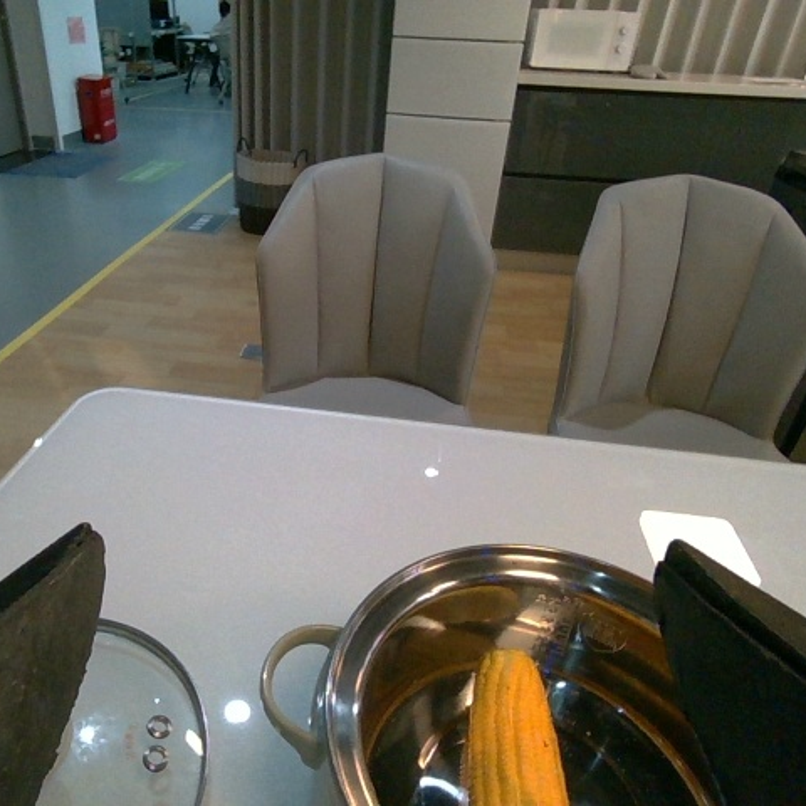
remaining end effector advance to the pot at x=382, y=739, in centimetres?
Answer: 16.7 centimetres
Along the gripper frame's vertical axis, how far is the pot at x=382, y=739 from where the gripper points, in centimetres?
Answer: 29.3 centimetres down
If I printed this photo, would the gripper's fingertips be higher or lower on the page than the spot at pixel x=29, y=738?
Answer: higher
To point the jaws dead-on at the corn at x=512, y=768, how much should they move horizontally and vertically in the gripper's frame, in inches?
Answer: 3.1 inches right and 8.3 inches down
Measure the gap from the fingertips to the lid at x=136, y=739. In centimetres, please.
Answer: 43.0 centimetres
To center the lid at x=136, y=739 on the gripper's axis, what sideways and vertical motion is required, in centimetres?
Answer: 13.1 centimetres left and 35.3 centimetres down
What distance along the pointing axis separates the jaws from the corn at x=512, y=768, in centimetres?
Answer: 9.8 centimetres
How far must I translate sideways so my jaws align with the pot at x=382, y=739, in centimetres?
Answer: 3.0 centimetres right
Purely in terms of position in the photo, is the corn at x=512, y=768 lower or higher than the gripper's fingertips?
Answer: lower
